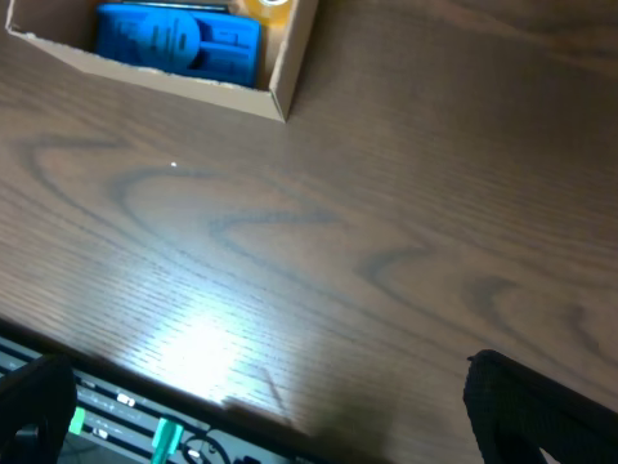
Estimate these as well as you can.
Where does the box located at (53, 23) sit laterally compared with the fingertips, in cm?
Left 16.4 centimetres.
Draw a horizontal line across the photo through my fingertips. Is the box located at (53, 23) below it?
No.
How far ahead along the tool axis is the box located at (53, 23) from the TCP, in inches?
11.0 inches.
